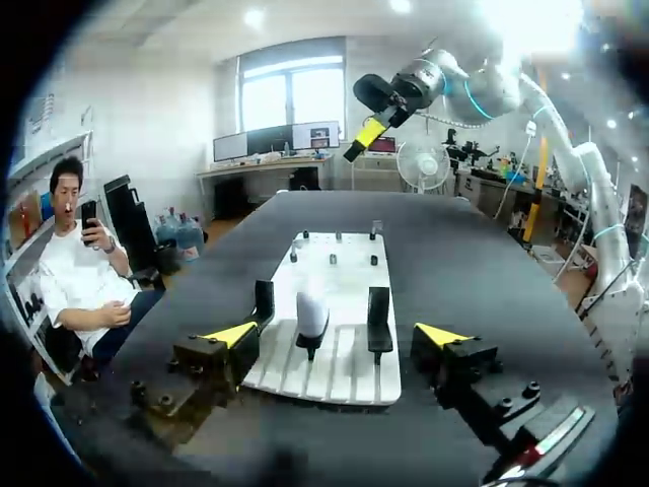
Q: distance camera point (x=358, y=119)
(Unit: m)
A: 2.39
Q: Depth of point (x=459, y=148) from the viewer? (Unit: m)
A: 1.41
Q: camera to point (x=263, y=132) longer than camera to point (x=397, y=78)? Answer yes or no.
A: yes
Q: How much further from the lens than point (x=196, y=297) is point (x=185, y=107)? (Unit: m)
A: 1.52
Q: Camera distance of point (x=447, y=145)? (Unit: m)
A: 1.45
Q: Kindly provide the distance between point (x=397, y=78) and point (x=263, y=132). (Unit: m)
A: 2.57
